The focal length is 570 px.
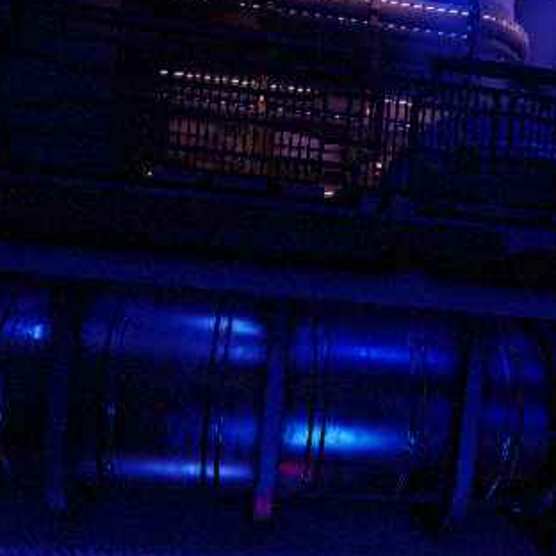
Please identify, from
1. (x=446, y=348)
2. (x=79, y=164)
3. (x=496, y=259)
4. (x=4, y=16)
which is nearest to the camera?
(x=496, y=259)

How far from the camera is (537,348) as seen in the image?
4.70m

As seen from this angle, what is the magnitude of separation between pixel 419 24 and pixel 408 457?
27.4m

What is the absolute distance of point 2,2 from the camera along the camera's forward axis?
4.94m

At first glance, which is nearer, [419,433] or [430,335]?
[419,433]

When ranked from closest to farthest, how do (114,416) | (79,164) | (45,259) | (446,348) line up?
1. (45,259)
2. (114,416)
3. (446,348)
4. (79,164)

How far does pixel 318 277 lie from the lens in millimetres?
4064

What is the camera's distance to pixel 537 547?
15.0 ft

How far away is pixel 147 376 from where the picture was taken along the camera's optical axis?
4.36 meters

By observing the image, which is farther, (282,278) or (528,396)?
(528,396)

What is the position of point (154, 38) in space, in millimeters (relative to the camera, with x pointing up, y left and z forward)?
(9941, 5031, 24512)

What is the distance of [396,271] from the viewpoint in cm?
335

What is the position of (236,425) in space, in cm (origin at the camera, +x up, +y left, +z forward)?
(-112, 30, 434)

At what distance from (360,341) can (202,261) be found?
1.48 meters

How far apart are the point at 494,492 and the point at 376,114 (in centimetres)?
323

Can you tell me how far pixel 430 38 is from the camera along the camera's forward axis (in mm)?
27593

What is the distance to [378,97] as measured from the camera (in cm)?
427

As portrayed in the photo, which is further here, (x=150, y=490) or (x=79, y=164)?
(x=79, y=164)

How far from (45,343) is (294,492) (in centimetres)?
232

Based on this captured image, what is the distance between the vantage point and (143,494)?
17.3 feet

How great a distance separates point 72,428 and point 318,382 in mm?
1840

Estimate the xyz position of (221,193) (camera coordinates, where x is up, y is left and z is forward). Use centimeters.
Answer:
(61, 39, 421)

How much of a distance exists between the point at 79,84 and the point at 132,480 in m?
4.65
